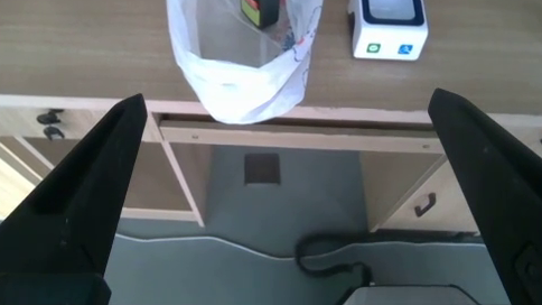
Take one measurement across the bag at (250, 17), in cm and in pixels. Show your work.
Actual size ≈ 19.2 cm
Edge pixels: (168, 17), (319, 17)
Size in the image = 319 - 168 = 151 px
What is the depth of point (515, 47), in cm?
56.7
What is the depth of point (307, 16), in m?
0.51
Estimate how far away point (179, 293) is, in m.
1.04
